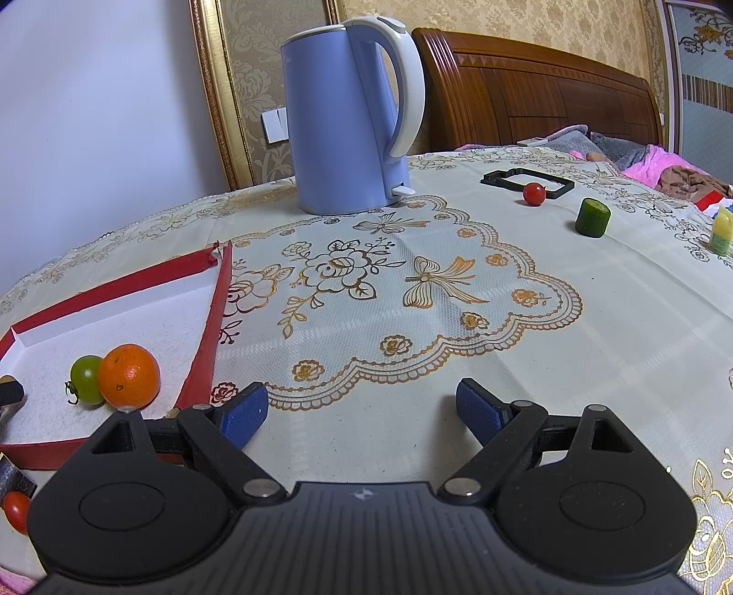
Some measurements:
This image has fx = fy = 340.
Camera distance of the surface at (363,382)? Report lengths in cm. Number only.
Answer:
17.9
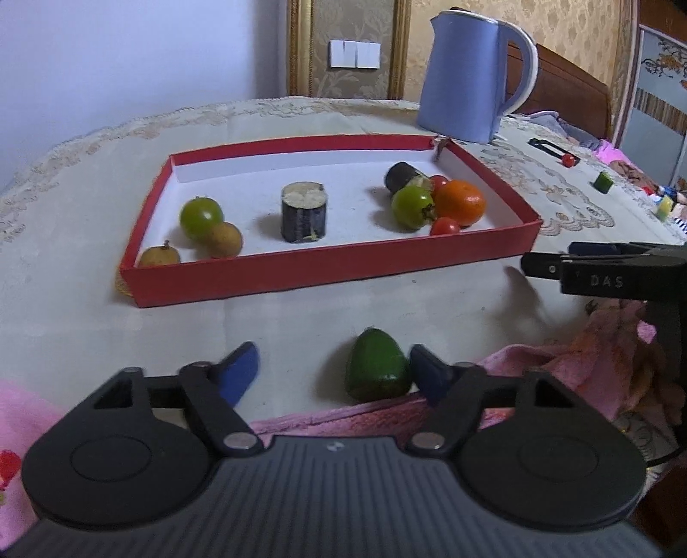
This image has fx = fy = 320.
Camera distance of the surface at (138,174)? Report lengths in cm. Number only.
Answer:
33.6
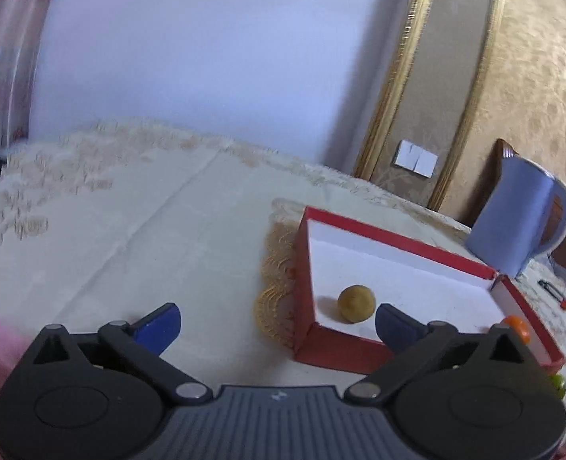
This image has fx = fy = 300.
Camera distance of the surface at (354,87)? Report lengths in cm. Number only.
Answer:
90.5
